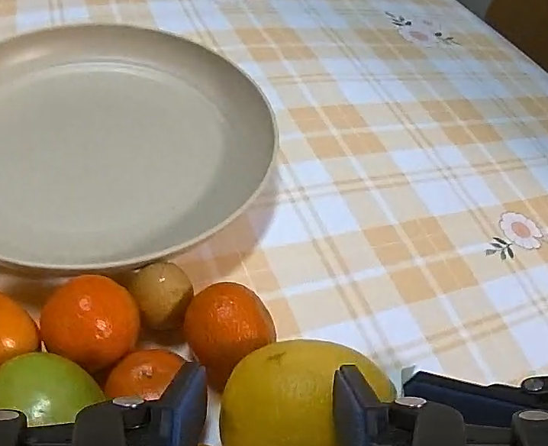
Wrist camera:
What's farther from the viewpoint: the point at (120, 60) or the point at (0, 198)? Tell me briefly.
My answer is the point at (120, 60).
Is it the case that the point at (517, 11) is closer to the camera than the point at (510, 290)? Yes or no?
No.
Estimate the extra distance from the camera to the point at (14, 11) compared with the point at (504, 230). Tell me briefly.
The point at (14, 11) sits 7.1 centimeters further back.
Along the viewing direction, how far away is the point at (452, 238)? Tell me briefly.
The camera is 30.9 centimeters from the point at (452, 238).
